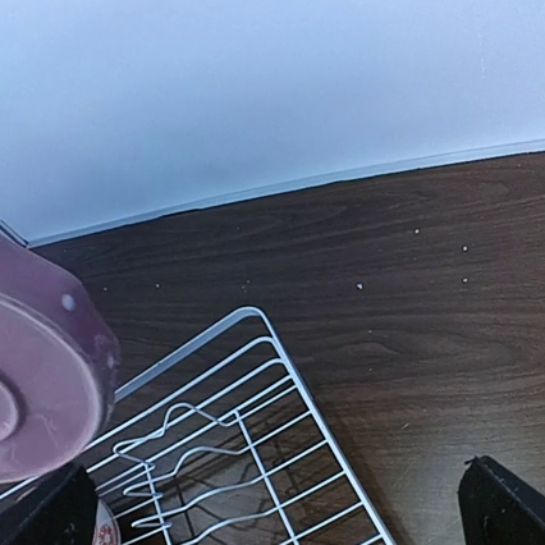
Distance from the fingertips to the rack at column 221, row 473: 31 cm.
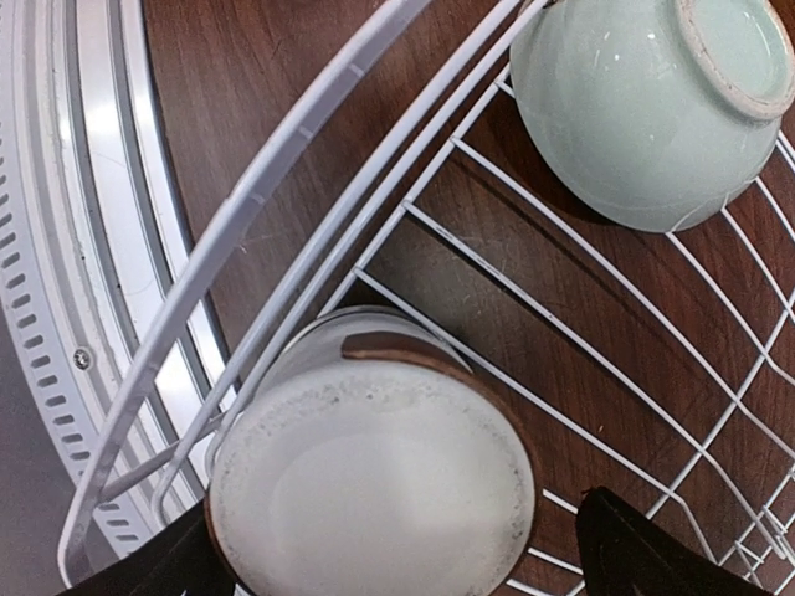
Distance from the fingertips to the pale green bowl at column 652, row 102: 13 cm.
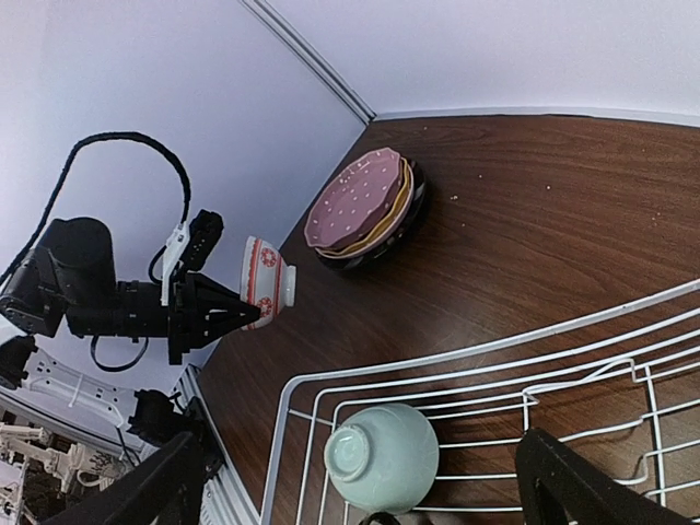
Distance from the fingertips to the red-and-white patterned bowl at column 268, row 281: 32 cm.
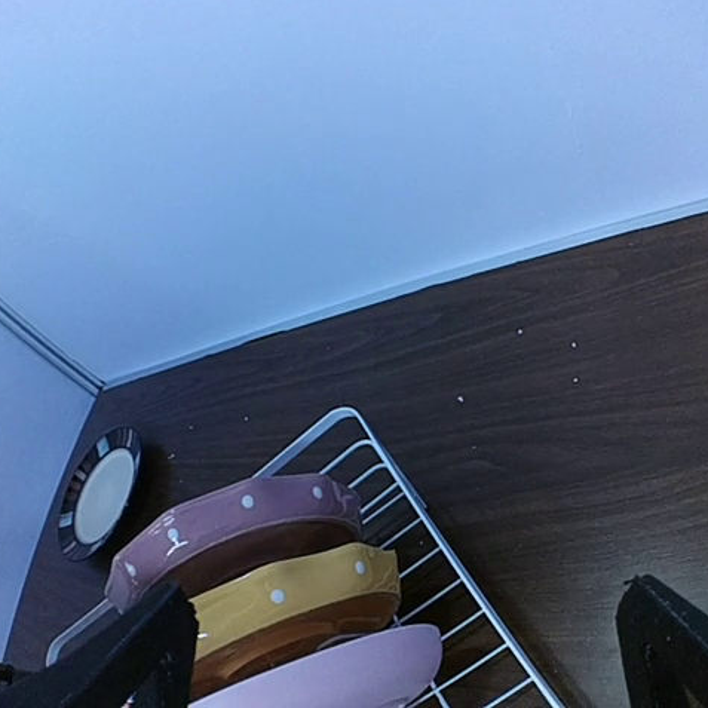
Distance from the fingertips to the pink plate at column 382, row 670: 14 cm.
